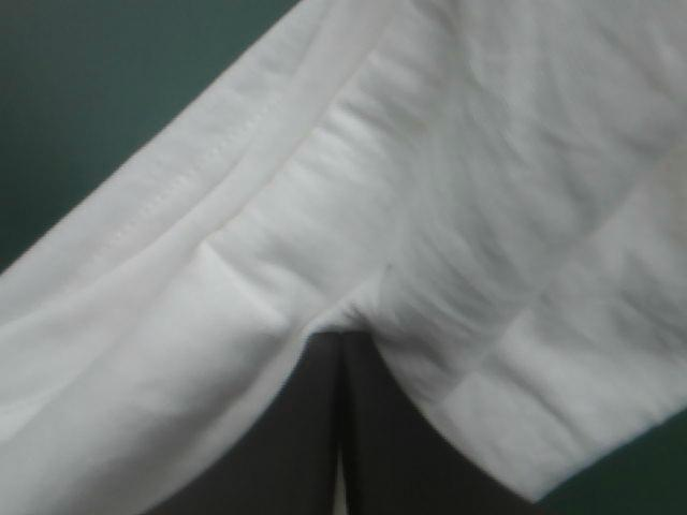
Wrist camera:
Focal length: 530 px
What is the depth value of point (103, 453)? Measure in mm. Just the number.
112

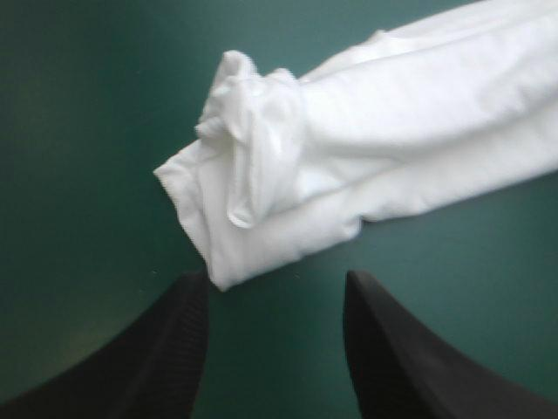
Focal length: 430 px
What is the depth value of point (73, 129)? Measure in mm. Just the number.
277

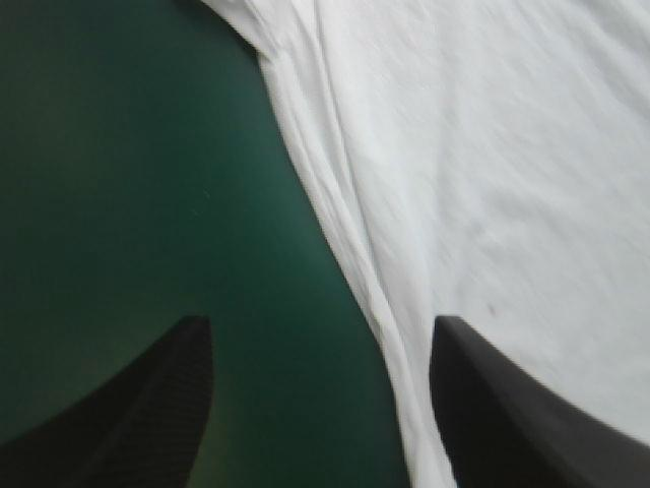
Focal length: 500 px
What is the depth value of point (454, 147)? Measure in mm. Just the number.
301

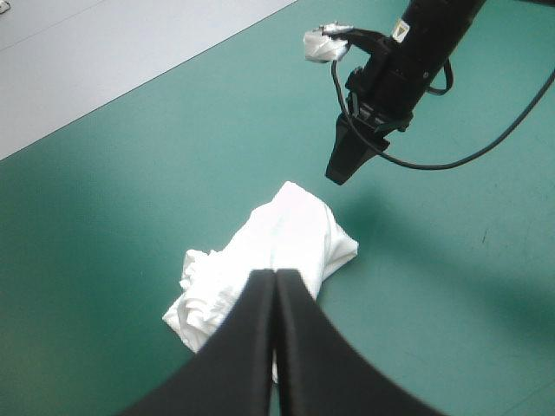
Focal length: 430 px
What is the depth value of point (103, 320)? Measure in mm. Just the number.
497

